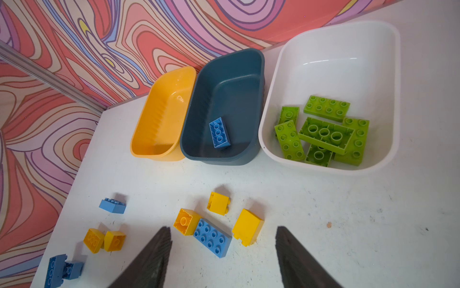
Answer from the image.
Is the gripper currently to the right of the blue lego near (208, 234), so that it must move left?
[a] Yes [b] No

a

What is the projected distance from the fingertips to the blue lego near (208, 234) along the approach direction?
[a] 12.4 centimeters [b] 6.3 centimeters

a

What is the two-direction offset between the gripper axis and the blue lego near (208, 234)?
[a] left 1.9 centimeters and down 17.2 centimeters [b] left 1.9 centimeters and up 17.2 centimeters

a

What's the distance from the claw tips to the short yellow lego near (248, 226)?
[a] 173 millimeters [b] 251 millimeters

a

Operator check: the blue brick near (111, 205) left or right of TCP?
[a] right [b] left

b

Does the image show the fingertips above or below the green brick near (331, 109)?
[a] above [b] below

b

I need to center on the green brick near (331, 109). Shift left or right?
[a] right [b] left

a

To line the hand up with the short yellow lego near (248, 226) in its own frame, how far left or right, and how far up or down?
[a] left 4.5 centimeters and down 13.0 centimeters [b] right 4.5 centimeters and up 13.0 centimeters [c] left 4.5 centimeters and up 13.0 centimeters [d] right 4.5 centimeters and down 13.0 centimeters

d

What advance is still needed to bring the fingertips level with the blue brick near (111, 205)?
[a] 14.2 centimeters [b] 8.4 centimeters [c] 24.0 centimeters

c

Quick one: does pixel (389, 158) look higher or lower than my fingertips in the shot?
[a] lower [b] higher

b

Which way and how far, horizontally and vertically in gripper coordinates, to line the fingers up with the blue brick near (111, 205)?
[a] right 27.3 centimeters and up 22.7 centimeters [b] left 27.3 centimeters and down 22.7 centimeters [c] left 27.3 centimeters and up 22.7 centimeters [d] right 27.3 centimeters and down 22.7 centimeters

b

